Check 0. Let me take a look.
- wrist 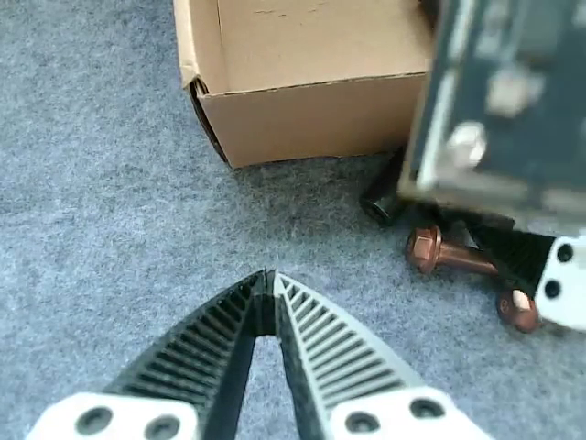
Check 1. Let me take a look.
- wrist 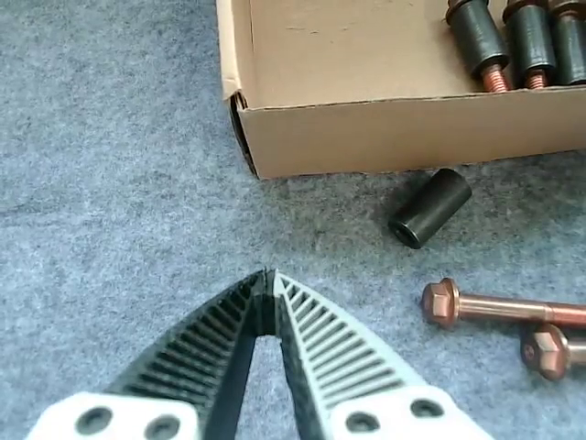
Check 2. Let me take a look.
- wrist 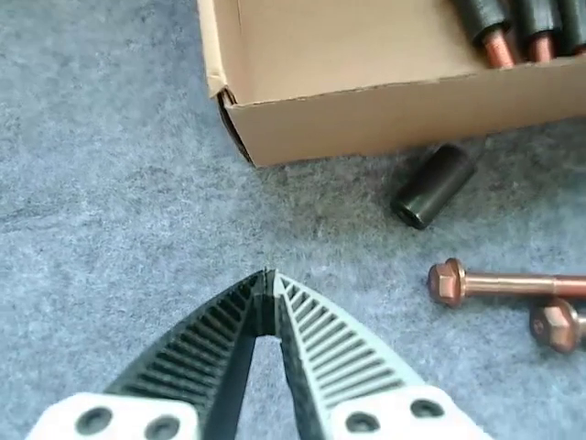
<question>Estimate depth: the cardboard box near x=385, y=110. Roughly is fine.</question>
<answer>approximately 6 in</answer>
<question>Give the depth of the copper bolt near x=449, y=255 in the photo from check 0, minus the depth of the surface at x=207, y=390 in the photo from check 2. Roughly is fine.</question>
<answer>3 in</answer>
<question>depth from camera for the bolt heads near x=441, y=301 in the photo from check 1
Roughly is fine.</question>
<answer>approximately 6 in</answer>
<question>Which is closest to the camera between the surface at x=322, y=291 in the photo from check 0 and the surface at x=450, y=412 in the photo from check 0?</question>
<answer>the surface at x=450, y=412 in the photo from check 0</answer>
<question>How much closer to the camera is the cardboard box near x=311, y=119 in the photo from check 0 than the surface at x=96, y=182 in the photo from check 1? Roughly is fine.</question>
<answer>2 in</answer>
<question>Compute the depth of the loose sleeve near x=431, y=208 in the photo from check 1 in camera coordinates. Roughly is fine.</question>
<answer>approximately 7 in</answer>
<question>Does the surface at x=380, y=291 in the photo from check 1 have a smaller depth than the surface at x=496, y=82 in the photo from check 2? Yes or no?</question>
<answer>no</answer>
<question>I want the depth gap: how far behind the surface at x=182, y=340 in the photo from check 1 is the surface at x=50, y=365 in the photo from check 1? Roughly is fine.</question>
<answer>approximately 3 in</answer>
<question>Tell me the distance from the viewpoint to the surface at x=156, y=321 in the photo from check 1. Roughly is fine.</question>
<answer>approximately 7 in</answer>
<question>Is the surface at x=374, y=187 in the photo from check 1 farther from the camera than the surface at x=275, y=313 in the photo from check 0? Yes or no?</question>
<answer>yes</answer>
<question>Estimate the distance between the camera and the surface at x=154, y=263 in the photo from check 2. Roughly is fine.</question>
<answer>approximately 7 in</answer>
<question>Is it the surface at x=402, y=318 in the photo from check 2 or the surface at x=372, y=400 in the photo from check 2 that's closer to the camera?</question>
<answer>the surface at x=372, y=400 in the photo from check 2</answer>
